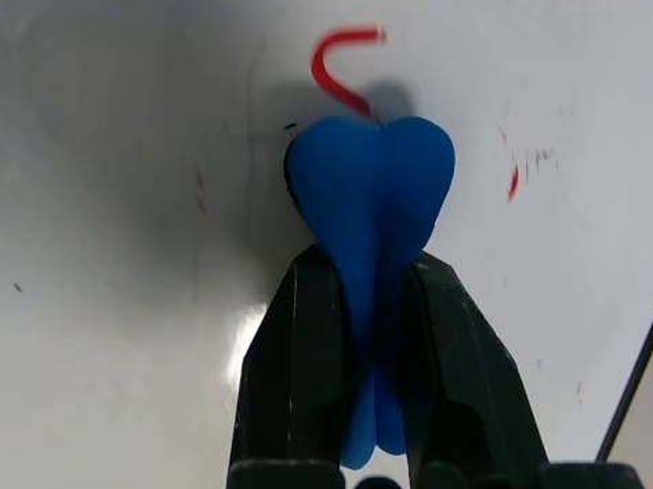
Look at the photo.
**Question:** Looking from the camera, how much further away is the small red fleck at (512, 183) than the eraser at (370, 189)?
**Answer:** 3.1cm

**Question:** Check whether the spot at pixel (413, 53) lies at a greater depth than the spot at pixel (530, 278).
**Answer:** no

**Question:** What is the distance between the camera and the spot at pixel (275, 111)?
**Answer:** 11.7cm

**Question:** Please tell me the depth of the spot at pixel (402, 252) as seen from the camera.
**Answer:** 11.0cm

